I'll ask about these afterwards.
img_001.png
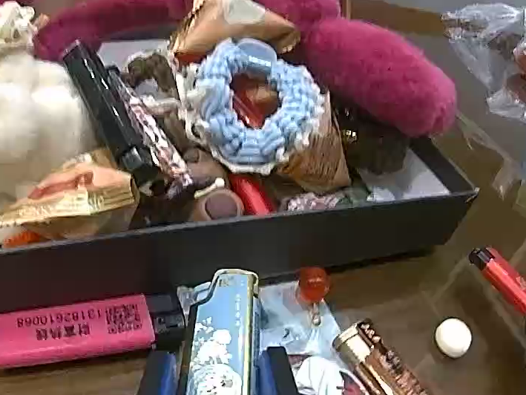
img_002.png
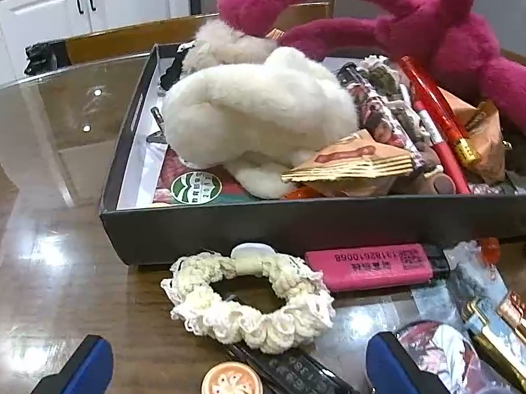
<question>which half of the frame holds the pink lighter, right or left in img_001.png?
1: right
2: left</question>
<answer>2</answer>
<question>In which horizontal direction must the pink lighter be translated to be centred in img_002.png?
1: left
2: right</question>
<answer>1</answer>
